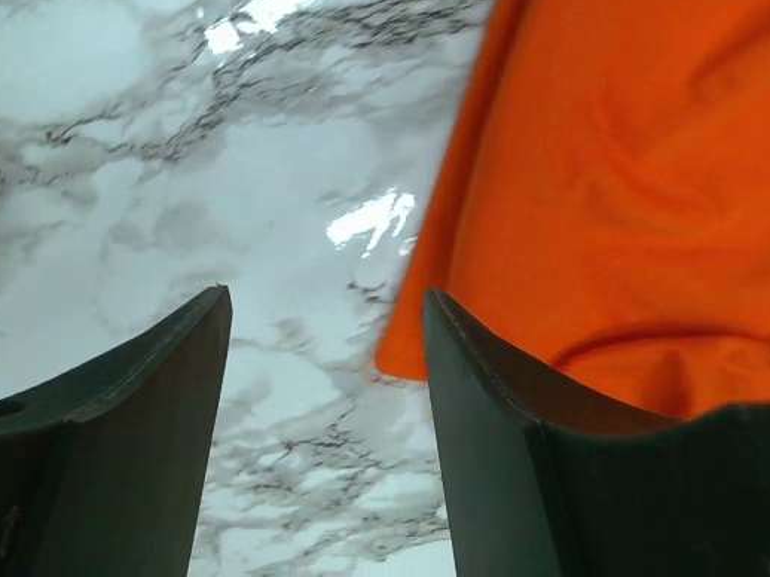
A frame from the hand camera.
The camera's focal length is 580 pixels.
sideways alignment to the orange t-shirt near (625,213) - Right 10 cm
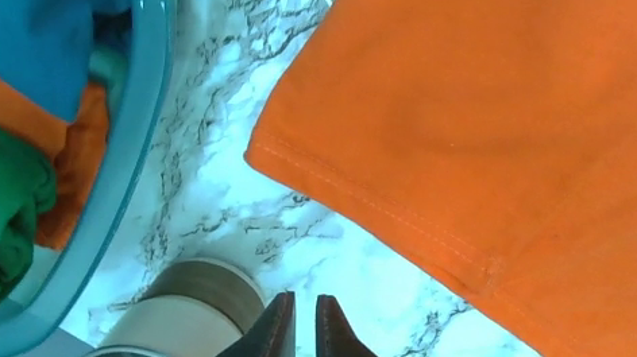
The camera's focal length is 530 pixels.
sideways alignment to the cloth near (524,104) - Right 9 cm
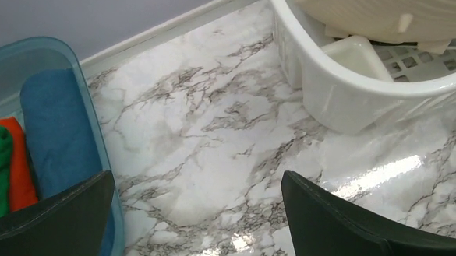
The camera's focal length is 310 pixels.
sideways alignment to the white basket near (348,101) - Right 14 cm
